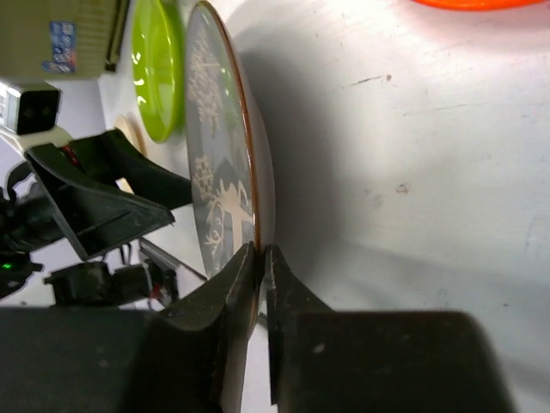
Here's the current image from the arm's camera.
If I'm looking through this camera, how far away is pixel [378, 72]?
0.143 meters
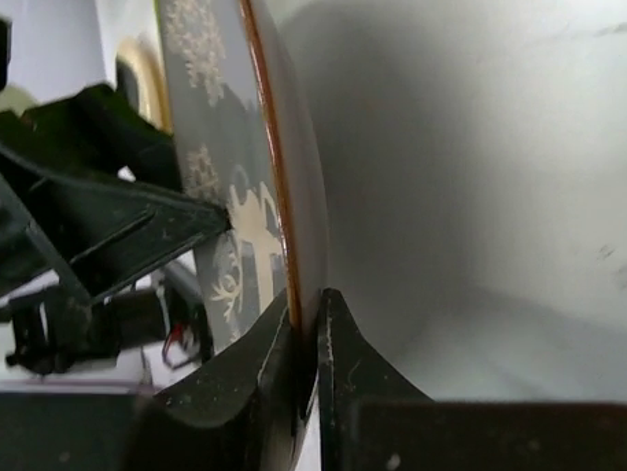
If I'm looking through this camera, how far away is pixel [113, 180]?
0.254 meters
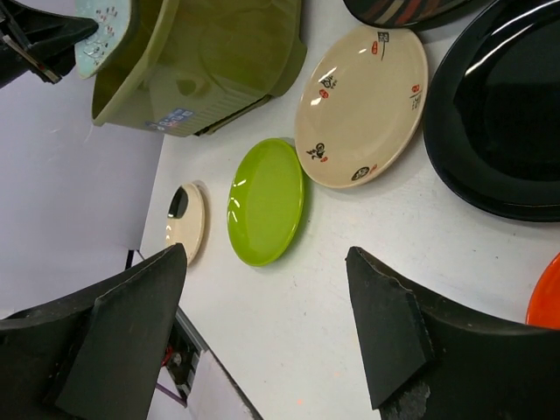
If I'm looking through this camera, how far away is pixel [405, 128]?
0.267 meters
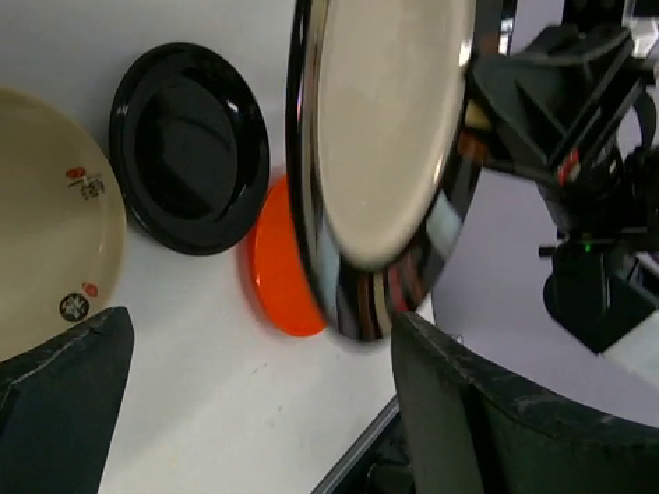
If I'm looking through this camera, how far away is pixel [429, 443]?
0.113 meters
